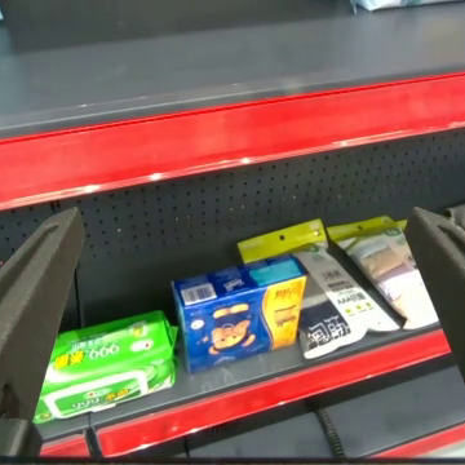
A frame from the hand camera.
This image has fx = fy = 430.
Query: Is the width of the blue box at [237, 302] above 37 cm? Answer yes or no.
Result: no
